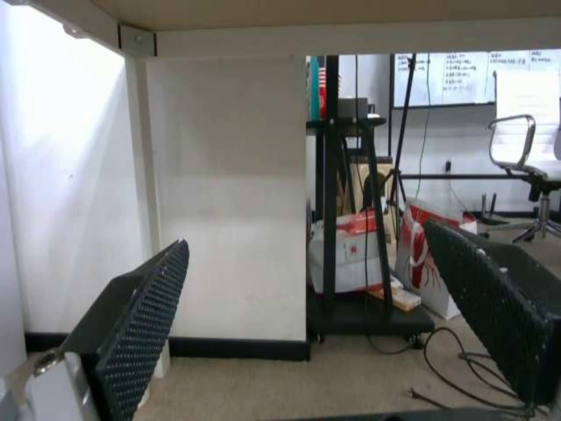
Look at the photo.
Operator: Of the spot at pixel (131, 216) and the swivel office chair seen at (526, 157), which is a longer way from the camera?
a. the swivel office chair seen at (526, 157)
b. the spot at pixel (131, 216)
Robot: a
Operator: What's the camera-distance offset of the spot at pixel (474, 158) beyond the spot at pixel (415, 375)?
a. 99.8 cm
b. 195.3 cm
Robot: b
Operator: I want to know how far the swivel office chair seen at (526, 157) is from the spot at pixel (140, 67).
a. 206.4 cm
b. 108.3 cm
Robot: a
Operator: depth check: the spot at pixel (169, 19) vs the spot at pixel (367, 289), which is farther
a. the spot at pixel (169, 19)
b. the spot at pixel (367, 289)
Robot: b
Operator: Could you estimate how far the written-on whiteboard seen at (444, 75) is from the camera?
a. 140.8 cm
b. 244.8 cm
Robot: b
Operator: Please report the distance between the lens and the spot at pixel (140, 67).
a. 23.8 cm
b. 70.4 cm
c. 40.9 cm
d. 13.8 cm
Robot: b
